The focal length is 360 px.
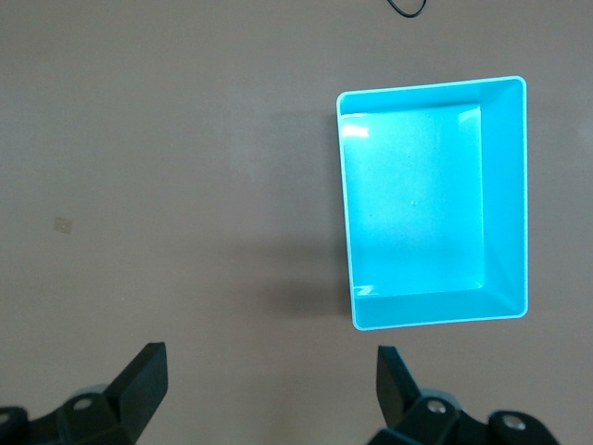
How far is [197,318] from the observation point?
23.49 inches

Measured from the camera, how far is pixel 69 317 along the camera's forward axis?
1.972 ft

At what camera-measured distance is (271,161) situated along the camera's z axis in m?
0.565

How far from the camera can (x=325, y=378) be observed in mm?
605

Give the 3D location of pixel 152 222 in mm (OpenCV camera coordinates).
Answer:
(-237, -2, 580)

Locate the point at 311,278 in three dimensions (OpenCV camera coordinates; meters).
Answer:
(0.021, 0.089, 0.585)

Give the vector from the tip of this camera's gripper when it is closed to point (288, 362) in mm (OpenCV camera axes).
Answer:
(-6, 174, 439)

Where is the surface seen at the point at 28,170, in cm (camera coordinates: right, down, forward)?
(-43.7, -8.7, 57.3)

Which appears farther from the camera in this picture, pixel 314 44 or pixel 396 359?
pixel 314 44

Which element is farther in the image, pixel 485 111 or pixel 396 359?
pixel 485 111

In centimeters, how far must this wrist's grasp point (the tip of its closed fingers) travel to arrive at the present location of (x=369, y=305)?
42.1

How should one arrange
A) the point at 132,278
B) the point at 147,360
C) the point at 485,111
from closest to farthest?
the point at 147,360
the point at 485,111
the point at 132,278

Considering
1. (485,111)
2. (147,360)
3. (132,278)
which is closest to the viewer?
(147,360)

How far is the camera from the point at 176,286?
59.1 cm

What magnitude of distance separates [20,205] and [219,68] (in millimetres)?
393

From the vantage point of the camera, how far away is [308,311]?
592 millimetres

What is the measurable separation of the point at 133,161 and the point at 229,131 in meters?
0.161

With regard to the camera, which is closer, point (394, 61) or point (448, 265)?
point (394, 61)

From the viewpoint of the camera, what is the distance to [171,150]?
565mm

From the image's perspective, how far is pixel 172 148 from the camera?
0.565m

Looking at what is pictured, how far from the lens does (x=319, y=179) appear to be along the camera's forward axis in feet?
1.858

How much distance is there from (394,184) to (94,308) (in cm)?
53.5

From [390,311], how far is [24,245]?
0.601m

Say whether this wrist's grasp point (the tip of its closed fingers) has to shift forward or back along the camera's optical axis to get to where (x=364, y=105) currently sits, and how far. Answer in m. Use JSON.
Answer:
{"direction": "forward", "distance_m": 0.350}

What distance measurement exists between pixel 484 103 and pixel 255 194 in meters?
0.378

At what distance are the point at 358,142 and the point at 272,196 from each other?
0.158 metres

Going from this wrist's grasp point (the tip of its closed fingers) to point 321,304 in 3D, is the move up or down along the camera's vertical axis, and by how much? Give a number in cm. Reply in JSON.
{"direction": "down", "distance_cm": 7.3}
